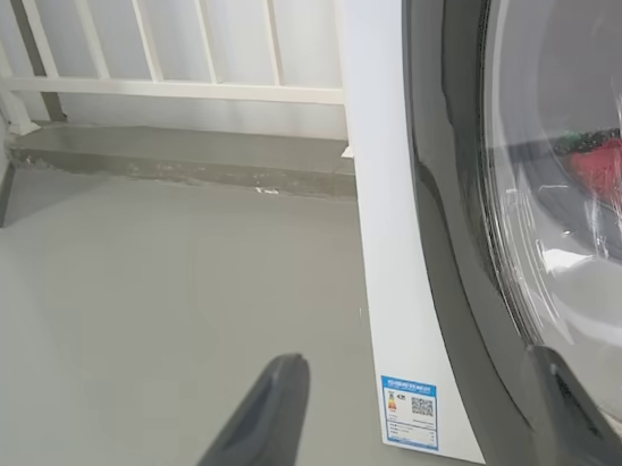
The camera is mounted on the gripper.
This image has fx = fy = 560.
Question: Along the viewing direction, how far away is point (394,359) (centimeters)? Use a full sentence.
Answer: From the viewpoint of this photo, point (394,359) is 56.7 centimeters away.

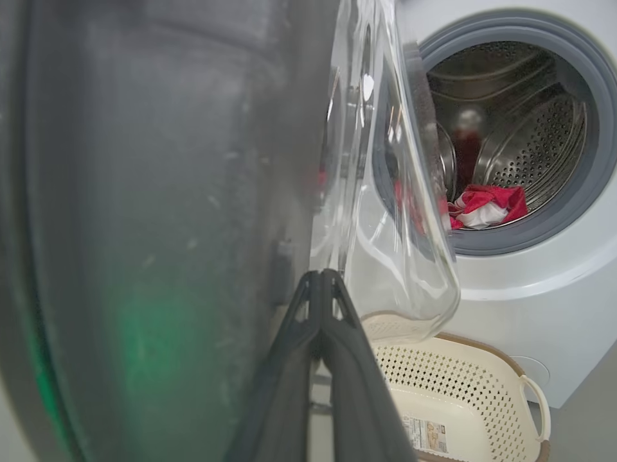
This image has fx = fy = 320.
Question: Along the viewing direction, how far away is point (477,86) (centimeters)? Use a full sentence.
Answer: From the viewpoint of this photo, point (477,86) is 61.0 centimeters away.

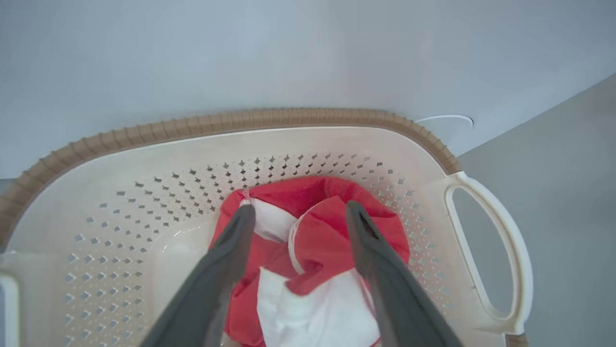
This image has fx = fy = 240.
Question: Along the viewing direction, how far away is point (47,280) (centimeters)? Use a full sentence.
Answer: From the viewpoint of this photo, point (47,280) is 12.8 centimeters away.

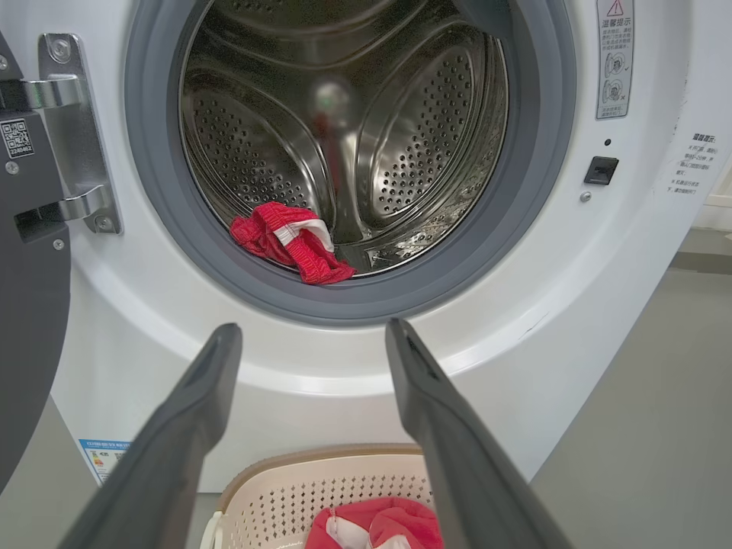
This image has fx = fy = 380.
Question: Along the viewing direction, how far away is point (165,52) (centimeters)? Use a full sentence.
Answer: From the viewpoint of this photo, point (165,52) is 21.2 centimeters away.

